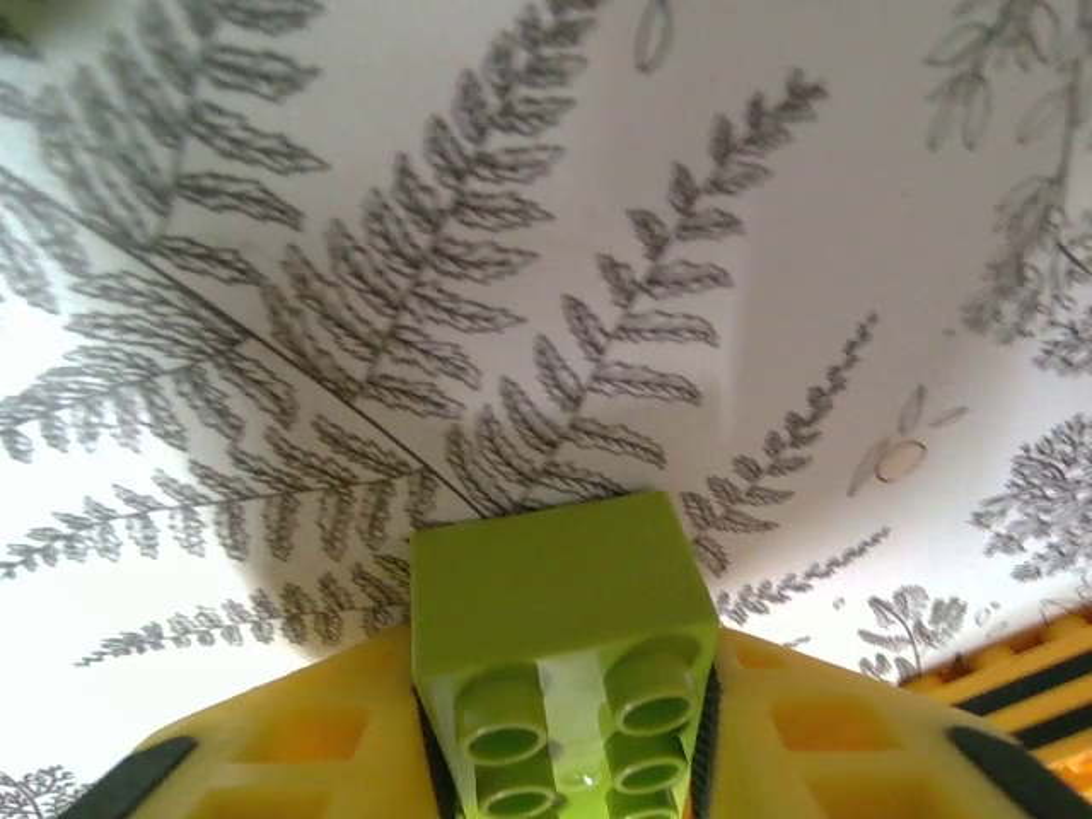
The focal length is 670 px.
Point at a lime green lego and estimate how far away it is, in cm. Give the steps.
Location: (567, 621)
Opposite edges: (413, 659), (712, 655)
Span in pixels = √((712 - 413)² + (659 - 655)²) = 299 px
Physical span ≈ 3.3 cm
Depth = focal length · physical span / span in pixels = 670 · 3.3 / 299 = 7.4 cm
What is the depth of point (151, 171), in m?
0.049
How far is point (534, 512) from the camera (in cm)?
8.1
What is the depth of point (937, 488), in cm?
9.8
